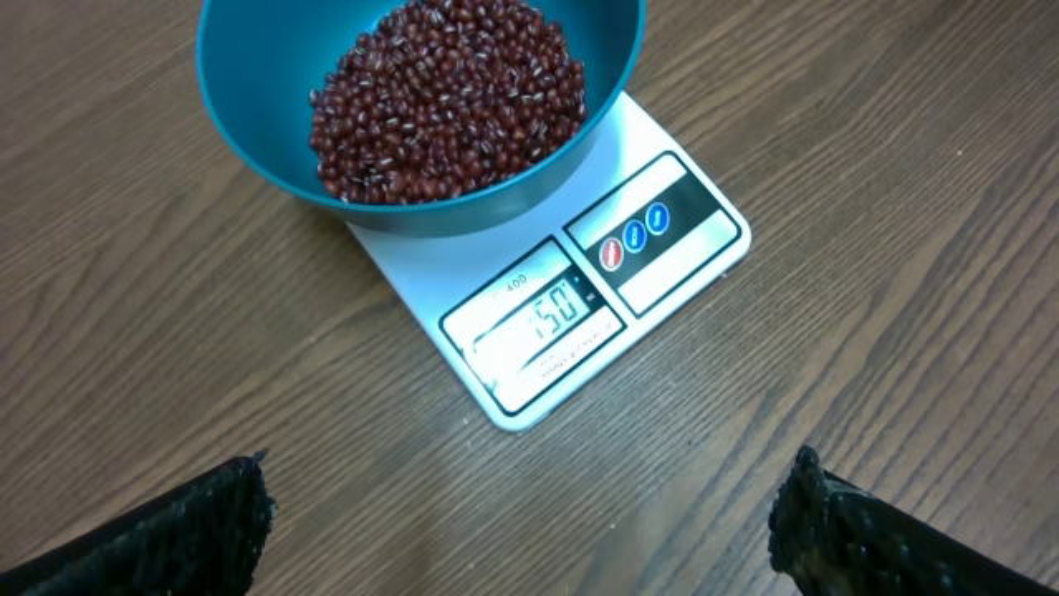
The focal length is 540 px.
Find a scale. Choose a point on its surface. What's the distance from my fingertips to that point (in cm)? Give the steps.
Where the fingertips would meet: at (526, 489), depth ≈ 9.5 cm
Scale: at (535, 295), depth ≈ 24.8 cm
Forward = object depth − fingertip depth = 24.8 − 9.5 = 15.3 cm
Right of the fingertips ≈ 0.3 cm
Down from the fingertips ≈ -3.6 cm
Straight-line distance = √(forward² + right² + down²) = √(15.3² + 0.3² + (-3.6)²) = 15.7 cm
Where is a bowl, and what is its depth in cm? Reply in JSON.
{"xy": [273, 43], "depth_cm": 23.2}
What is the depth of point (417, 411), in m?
0.25
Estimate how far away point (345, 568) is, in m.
0.23
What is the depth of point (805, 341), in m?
0.25
